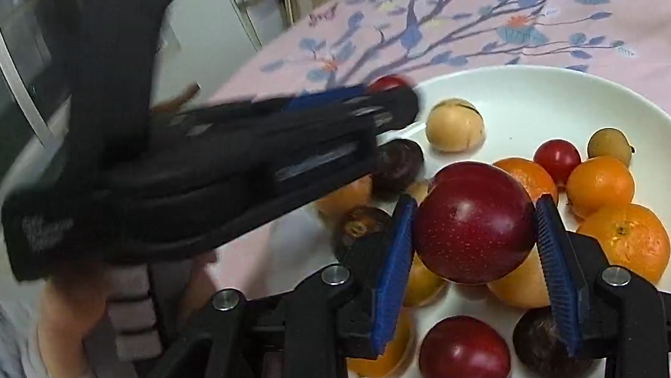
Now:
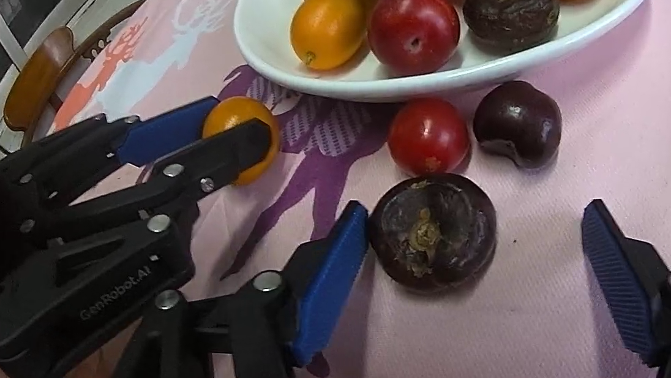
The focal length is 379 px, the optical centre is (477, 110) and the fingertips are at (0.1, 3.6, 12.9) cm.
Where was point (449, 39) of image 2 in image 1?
[500, 375]
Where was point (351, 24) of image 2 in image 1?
[400, 342]
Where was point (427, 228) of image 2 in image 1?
out of view
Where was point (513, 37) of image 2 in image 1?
[559, 374]
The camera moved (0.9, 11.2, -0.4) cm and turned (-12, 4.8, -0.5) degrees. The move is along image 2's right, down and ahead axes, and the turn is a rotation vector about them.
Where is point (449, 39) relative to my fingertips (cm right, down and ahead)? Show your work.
In image 1: (500, 375)
Lens distortion: too large to triangulate
Depth by eye ≈ 15.0 cm
Right of the camera = (x − centre x) × depth / focal length = (449 − 477) × 15.0 / 379 = -1.1 cm
Down from the camera = (y − centre y) × depth / focal length = (39 − 110) × 15.0 / 379 = -2.8 cm
Offset = (right, down, depth) − fingertips = (-1.1, -2.8, 15.0) − (0.1, 3.6, 12.9) = (-1.2, -6.4, 2.1) cm
Between the fingers? no
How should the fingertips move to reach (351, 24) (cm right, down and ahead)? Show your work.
In image 1: (400, 342)
Lens distortion: too large to triangulate
Depth by eye ≈ 16.4 cm
Right of the camera ≈ -5.8 cm
Down from the camera ≈ -3.9 cm
Offset = (right, down, depth) − fingertips = (-5.8, -3.9, 16.4) − (0.1, 3.6, 12.9) = (-5.9, -7.5, 3.5) cm
Between the fingers? no
